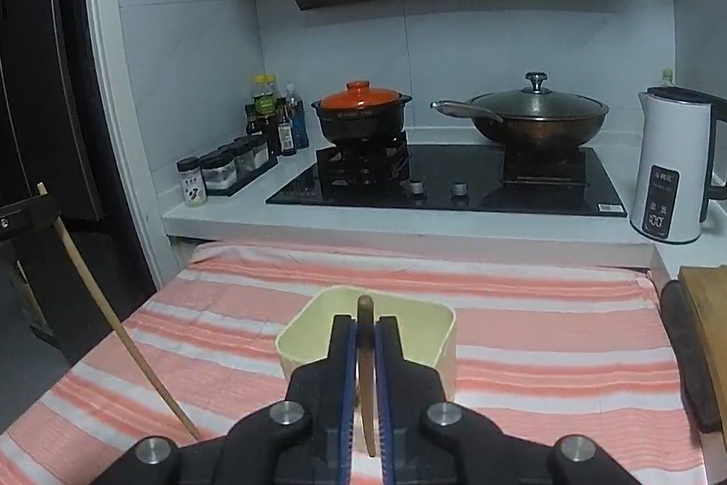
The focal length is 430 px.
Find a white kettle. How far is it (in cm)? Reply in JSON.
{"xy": [679, 161], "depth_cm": 53.7}
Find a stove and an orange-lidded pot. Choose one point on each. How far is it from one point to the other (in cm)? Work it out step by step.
Stove: at (439, 182), depth: about 94.1 cm
Orange-lidded pot: at (363, 113), depth: about 95.1 cm
Difference across the image: about 22.8 cm
Depth difference = 95.1 - 94.1 = 1.0 cm
Total distance = sqrt(difference across the image^2 + depth difference^2) = sqrt(22.8^2 + 1.0^2) = 22.8 cm
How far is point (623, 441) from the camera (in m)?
0.35
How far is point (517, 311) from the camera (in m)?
0.59
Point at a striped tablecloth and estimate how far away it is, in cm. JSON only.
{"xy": [546, 358], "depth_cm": 49.5}
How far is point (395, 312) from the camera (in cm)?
47.3
